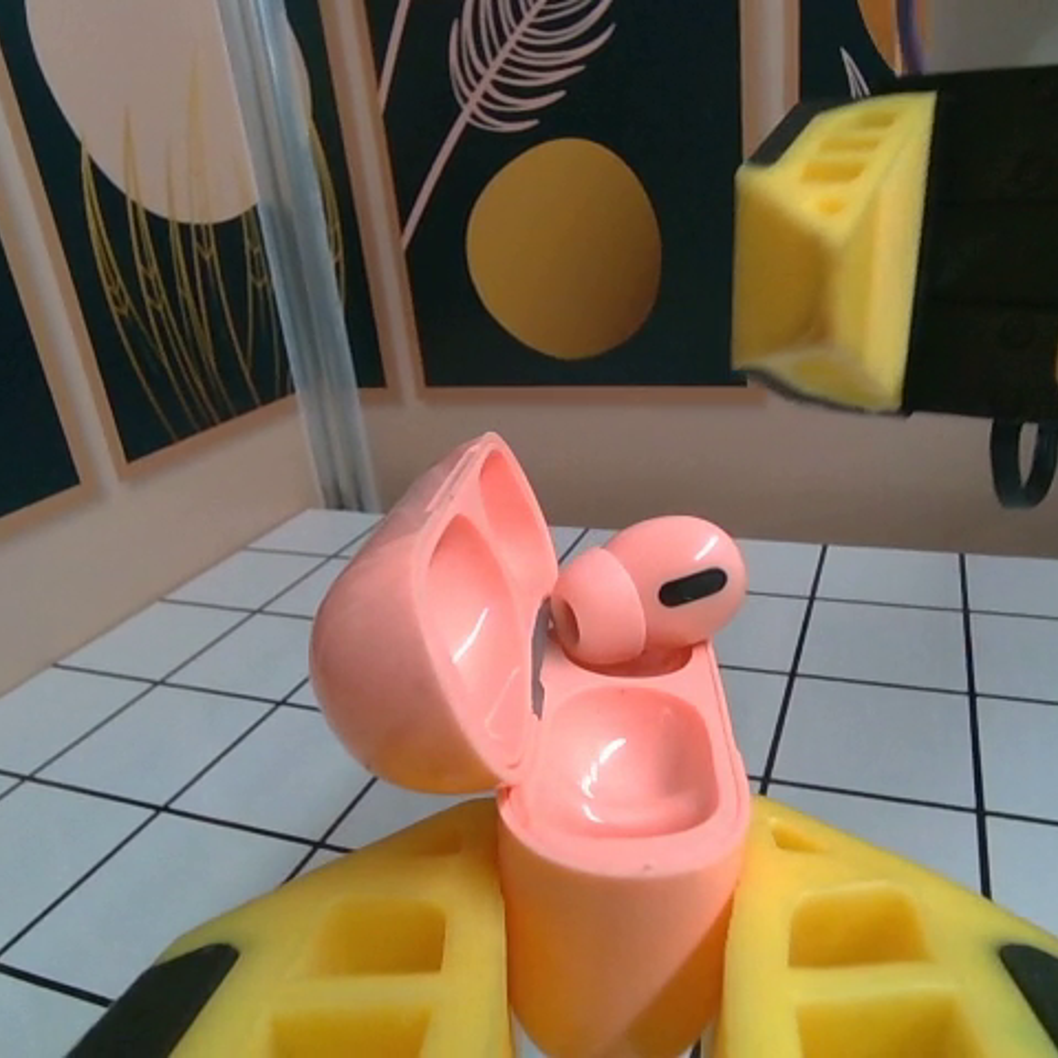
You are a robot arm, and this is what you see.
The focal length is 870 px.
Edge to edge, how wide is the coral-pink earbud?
roughly 0.6 inches
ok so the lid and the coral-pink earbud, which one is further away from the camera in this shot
the coral-pink earbud
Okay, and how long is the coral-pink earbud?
roughly 0.9 inches
